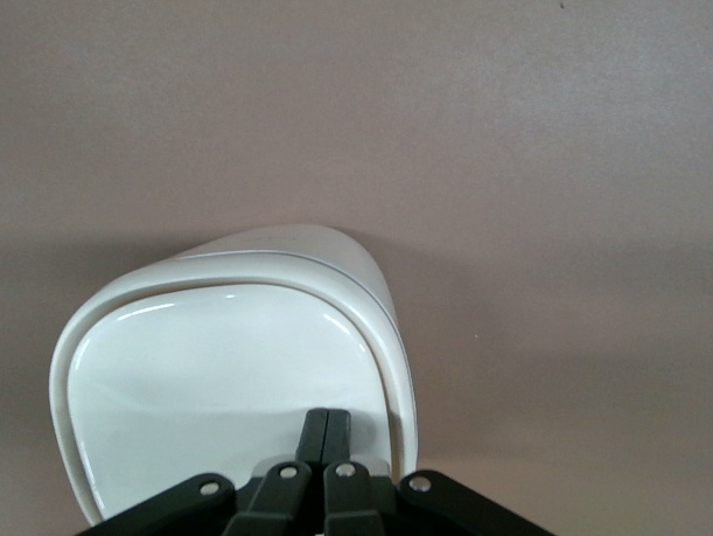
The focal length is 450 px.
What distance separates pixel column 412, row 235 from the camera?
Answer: 26.9 cm.
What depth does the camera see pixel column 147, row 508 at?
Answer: 9.5 cm.
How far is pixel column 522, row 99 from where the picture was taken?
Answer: 25.0 cm.
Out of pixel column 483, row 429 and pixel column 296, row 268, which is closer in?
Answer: Pixel column 296, row 268.
